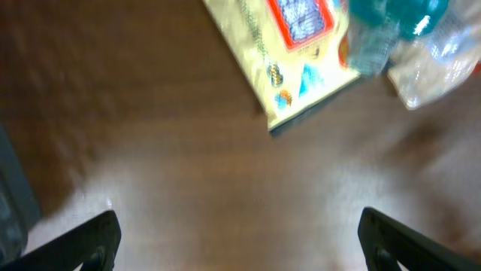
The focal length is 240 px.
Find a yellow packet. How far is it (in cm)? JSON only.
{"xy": [284, 34], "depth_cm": 21.4}
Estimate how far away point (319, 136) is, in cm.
28.6
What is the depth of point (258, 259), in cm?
34.8
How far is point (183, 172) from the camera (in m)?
0.29
